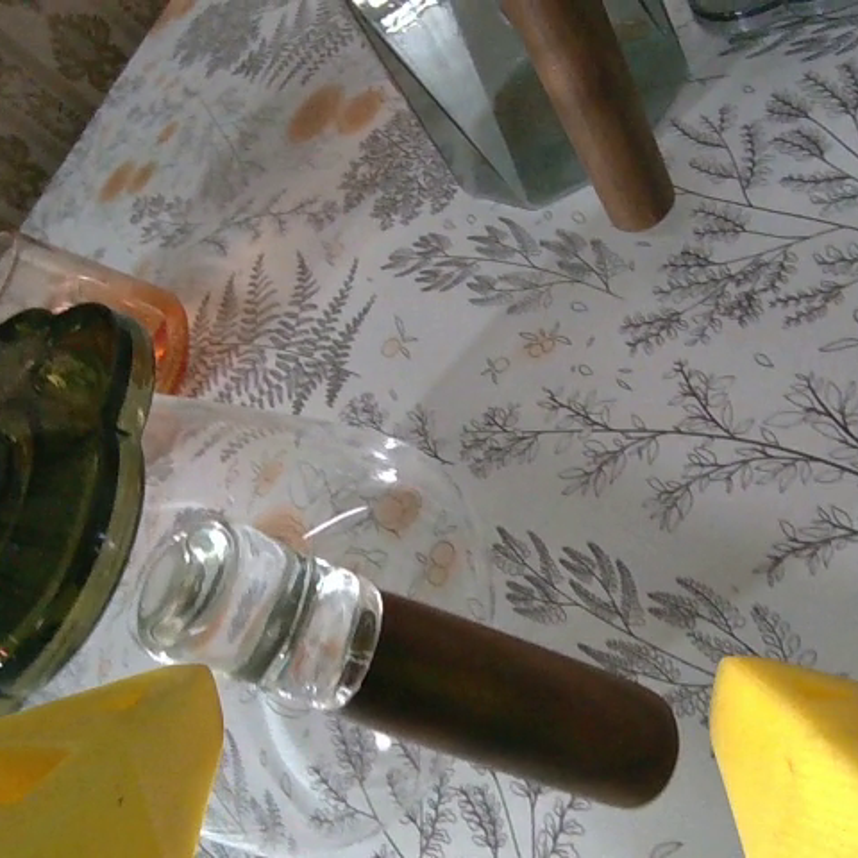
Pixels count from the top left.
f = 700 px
<question>If a conveyor moved the dark green dripper sideways until it reached the gripper, would it carry the dark green dripper left or right in the camera image?</question>
<answer>Right.</answer>
<question>With only rightward moves allowed in the camera's view, which of the brown handle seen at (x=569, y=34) or the dark green dripper should be moved to close the gap between them?</question>
<answer>The dark green dripper.</answer>
<question>If your eyes travel down the frame, which of the dark green dripper or the brown handle is the final one they meet?</question>
<answer>The dark green dripper.</answer>
<question>Discarding the one that sits higher in the picture, which of the dark green dripper or the brown handle is kept?</question>
<answer>The dark green dripper.</answer>
<question>Rotating the image by a half turn, which half holds the brown handle, left or right?</question>
<answer>Left.</answer>
